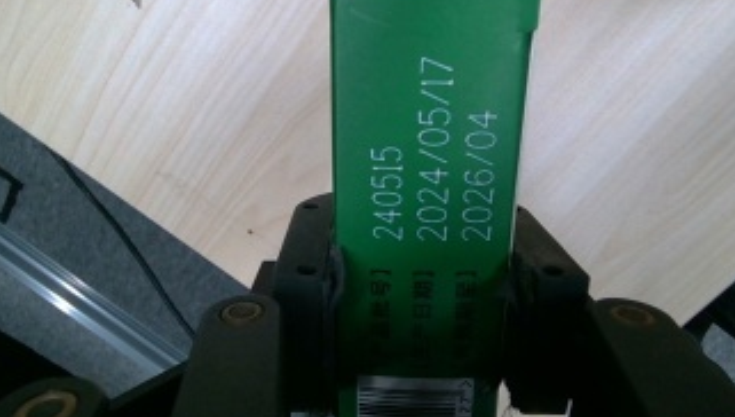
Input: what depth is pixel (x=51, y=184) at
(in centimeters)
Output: 104.5 centimeters
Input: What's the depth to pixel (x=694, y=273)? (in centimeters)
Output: 29.9 centimeters
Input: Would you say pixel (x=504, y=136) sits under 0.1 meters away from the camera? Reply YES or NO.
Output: YES
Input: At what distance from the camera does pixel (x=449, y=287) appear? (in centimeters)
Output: 8.3 centimeters
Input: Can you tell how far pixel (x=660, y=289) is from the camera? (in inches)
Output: 11.9 inches
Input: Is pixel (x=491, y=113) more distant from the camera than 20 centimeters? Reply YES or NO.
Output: NO
